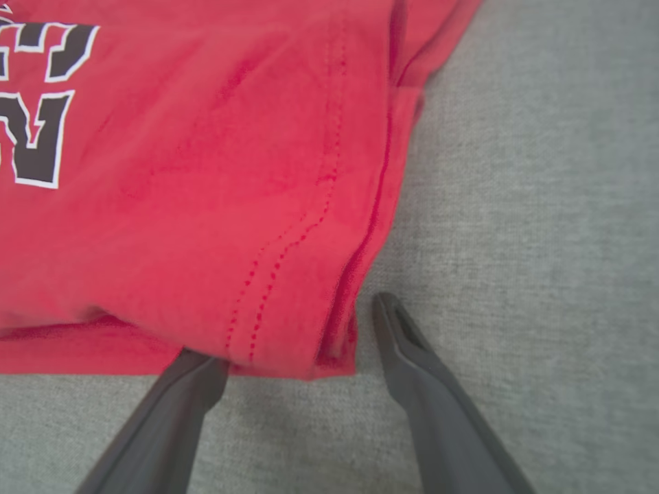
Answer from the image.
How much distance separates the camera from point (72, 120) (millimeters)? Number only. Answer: 127
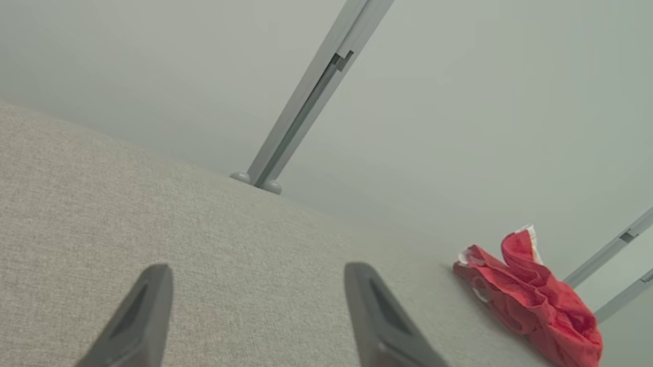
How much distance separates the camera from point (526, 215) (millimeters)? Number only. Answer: 1101
